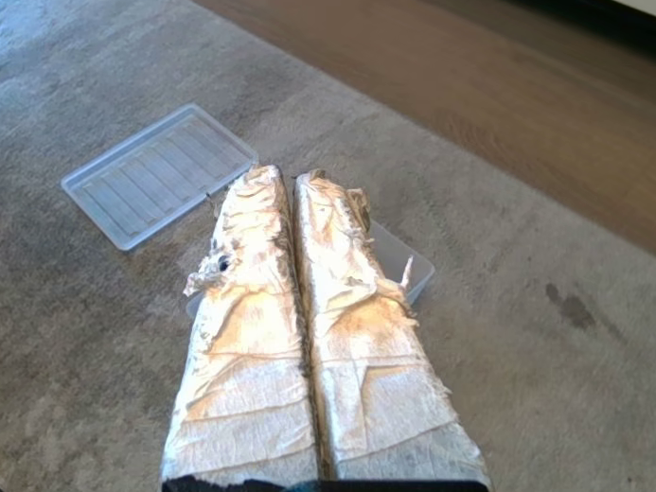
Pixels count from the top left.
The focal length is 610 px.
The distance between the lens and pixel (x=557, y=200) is 97.2 centimetres.
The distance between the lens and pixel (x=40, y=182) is 91.9 centimetres.
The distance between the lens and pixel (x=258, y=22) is 120.4 centimetres.
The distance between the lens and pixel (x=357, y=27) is 120.3 centimetres.
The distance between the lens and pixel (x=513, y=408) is 76.9 centimetres.
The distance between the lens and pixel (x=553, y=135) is 105.3 centimetres.
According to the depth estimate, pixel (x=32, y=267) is 82.7 centimetres from the camera.
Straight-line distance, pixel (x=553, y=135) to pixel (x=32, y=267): 84.6 centimetres.
